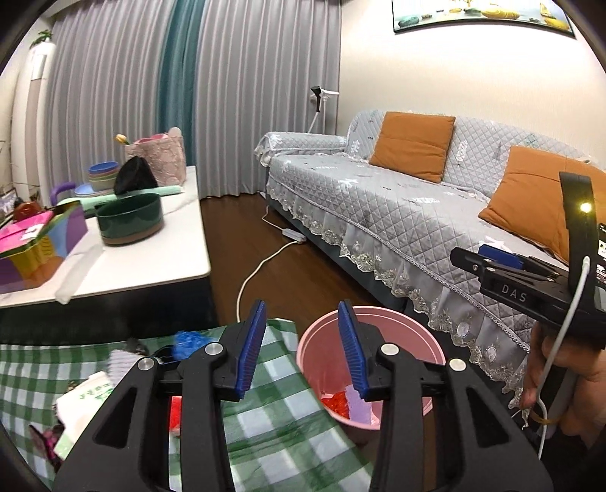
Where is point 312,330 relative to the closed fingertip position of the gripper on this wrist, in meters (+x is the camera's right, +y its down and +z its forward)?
(0.016, 0.109, 0.251)

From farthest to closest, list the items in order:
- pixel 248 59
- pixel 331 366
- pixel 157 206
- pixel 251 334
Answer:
pixel 248 59 > pixel 331 366 > pixel 157 206 > pixel 251 334

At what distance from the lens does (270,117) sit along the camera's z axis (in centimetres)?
193.4

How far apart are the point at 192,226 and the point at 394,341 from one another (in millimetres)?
461

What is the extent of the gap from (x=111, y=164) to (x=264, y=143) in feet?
4.03

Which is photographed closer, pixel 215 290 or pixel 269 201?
pixel 215 290

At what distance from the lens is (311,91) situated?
75.78 inches

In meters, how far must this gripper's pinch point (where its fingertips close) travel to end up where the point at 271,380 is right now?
0.18

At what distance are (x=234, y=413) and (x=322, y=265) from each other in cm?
91.7

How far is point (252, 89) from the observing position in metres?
1.73

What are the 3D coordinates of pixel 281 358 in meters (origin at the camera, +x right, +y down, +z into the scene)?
(-0.029, 0.149, 0.285)

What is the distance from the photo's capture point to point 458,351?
0.48 meters

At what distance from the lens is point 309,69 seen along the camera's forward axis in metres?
1.82

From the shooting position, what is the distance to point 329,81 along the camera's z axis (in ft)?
6.45

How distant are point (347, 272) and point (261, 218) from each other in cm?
87.8

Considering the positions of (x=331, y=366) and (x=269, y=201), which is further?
(x=269, y=201)

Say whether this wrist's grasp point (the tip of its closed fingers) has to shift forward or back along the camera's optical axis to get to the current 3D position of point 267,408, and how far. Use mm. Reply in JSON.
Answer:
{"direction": "forward", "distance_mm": 85}

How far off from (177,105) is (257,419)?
2.09 metres

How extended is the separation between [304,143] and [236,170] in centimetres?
74.7

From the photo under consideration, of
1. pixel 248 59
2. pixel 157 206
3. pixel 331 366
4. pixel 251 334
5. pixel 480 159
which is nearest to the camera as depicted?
pixel 251 334

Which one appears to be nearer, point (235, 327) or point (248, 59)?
point (235, 327)

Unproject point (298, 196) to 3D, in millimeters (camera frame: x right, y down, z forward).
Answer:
(-26, -265, 1224)

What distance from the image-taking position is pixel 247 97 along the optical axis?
175.3 centimetres

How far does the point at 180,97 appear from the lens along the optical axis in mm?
1441

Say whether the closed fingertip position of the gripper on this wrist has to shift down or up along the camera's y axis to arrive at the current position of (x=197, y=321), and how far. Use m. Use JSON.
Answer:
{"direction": "down", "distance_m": 0.074}

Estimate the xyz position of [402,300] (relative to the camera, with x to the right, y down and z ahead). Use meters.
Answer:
(0.320, 0.174, 0.692)

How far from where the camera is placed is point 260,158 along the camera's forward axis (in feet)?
5.48
